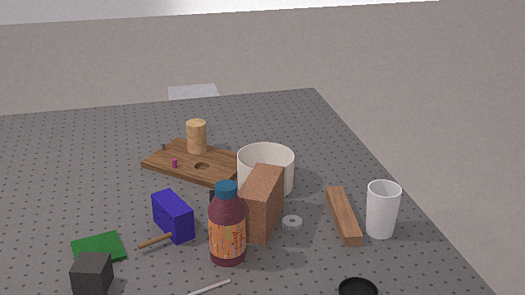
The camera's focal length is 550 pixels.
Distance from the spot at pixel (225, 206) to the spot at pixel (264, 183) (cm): 10
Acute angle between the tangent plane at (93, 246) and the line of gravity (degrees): 90
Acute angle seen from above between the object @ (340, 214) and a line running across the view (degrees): 84
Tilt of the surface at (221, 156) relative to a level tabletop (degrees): 0
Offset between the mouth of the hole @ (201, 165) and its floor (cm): 1
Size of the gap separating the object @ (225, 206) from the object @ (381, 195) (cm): 19
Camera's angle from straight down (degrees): 62
